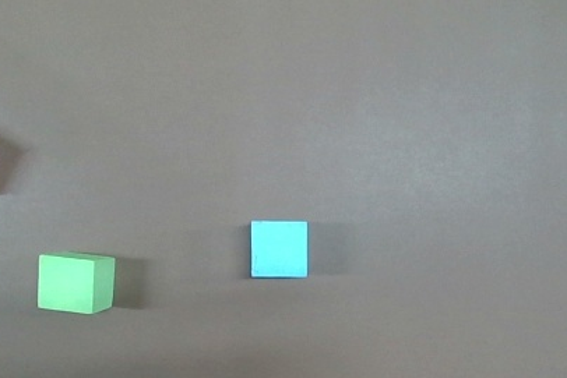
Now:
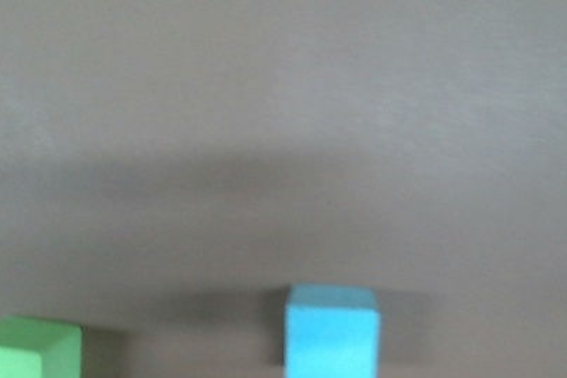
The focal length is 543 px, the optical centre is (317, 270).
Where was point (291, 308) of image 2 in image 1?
[253, 223]
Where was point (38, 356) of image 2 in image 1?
[92, 262]
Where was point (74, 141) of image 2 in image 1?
[116, 134]
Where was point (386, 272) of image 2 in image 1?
[317, 211]
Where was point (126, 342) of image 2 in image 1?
[146, 266]
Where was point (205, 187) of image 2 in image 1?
[200, 160]
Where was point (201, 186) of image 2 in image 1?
[197, 160]
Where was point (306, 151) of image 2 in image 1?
[263, 135]
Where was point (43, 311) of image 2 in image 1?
[90, 248]
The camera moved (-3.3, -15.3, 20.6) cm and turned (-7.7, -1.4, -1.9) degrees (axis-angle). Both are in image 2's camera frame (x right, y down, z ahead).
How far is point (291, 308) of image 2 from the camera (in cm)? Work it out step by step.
In image 1: (253, 223)
Lens distortion: small
Without the rotation = (253, 223) rotated by (7.7, 1.4, 1.9) degrees = (268, 146)
Disparity in y = 146 - 308 = -162 px
Pixels from centre = 146 - 270 = -124 px
Depth = (focal length × move down - pixels from centre × move ahead) / disparity = (543 × (-15.3) - (-124) × 20.6) / (-162) = (-8307.9 - (-2554.4)) / (-162) = -5753.5 / (-162) = 35.5 cm
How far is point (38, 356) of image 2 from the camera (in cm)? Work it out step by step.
In image 1: (92, 262)
Lens distortion: small
Without the rotation = (92, 262) rotated by (7.7, 1.4, 1.9) degrees = (106, 182)
Disparity in y = 182 - 356 = -174 px
Pixels from centre = 182 - 270 = -88 px
Depth = (focal length × move down - pixels from centre × move ahead) / disparity = (543 × (-15.3) - (-88) × 20.6) / (-174) = (-8307.9 - (-1812.8)) / (-174) = -6495.1 / (-174) = 37.3 cm
